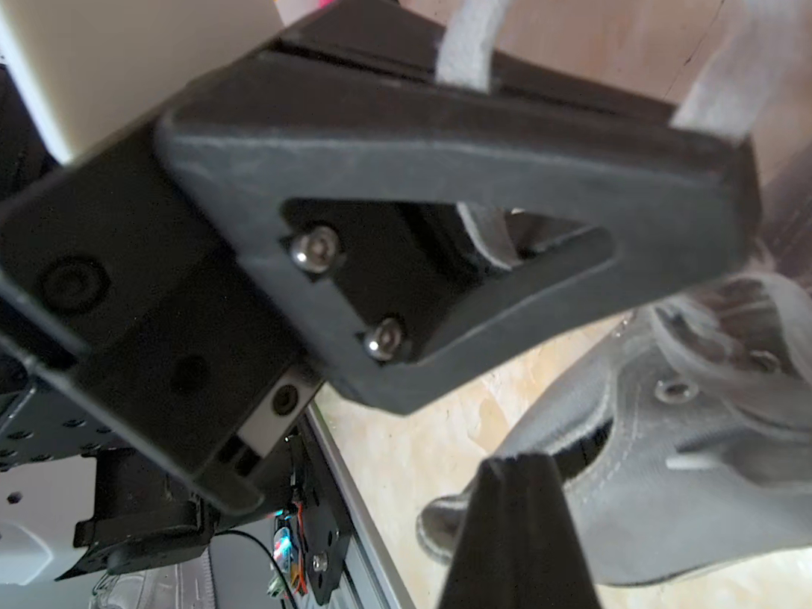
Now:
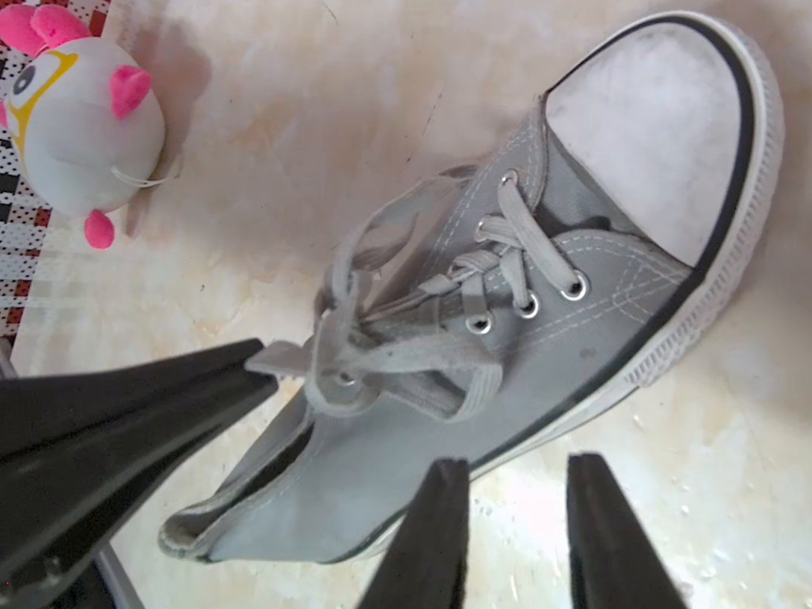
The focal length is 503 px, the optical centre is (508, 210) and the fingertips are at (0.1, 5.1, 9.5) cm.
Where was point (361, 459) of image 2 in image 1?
[670, 504]
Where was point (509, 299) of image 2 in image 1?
out of view
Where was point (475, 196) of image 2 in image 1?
out of view
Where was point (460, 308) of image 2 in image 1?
out of view
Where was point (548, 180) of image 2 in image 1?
out of view
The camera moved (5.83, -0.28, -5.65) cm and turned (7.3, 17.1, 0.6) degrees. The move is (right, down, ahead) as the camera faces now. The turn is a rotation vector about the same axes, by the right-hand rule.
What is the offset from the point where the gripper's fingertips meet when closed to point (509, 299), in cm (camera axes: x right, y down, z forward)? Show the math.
In image 1: out of view, so can't triangulate
Depth by eye ≈ 16.0 cm
Right of the camera ≈ 0.0 cm
Down from the camera ≈ 2.6 cm
Offset = (right, down, depth) - fingertips = (0.0, 2.6, 16.0) - (0.1, 5.1, 9.5) = (-0.1, -2.5, 6.5) cm
Between the fingers? no
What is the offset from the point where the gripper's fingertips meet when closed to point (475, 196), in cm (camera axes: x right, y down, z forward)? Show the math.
In image 1: out of view, so can't triangulate
Depth by eye ≈ 17.5 cm
Right of the camera = (x - centre x) · depth / focal length = (475 - 508) · 17.5 / 503 = -1.1 cm
Down from the camera = (y - centre y) · depth / focal length = (196 - 210) · 17.5 / 503 = -0.5 cm
Offset = (right, down, depth) - fingertips = (-1.1, -0.5, 17.5) - (0.1, 5.1, 9.5) = (-1.2, -5.6, 8.0) cm
Between the fingers? no
